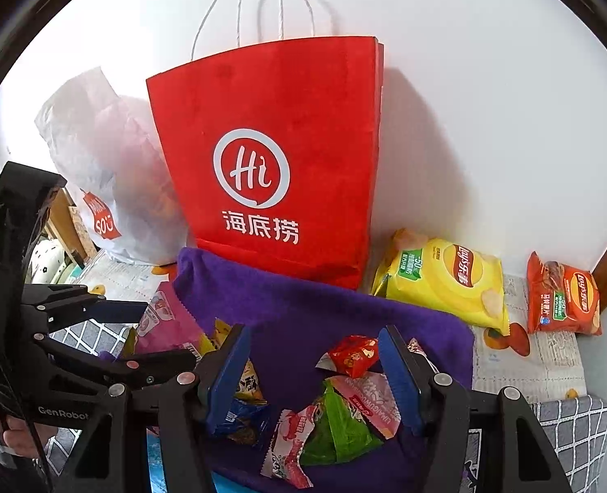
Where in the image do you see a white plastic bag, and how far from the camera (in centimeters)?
(118, 170), 24.8 centimeters

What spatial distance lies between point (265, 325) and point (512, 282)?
0.372 m

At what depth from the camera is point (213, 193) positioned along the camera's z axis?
26.2cm

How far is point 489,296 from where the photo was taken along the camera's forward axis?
240 mm

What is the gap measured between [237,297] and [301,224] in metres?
0.120

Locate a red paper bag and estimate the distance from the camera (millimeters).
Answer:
(268, 170), 220 millimeters

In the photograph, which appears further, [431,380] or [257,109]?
[257,109]

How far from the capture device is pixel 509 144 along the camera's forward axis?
20.5cm

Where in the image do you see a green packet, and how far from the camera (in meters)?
(341, 423), 0.141 meters

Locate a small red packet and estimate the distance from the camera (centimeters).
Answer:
(351, 354), 19.1 centimeters

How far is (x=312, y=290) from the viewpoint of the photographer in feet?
0.879

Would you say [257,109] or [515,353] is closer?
[257,109]

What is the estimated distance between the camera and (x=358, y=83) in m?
0.143

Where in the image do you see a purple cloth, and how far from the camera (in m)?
(309,313), 0.267 m

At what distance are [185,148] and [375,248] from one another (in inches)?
10.83

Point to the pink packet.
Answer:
(166, 325)

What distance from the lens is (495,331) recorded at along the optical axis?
23.6cm

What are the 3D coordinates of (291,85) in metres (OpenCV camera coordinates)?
(-0.010, -0.121, 0.160)

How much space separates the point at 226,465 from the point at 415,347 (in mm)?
196

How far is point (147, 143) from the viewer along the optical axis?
0.919ft

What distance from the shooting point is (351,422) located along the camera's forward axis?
144mm

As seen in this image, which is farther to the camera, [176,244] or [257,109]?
[176,244]

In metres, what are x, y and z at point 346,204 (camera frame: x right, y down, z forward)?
(0.036, -0.036, 0.213)
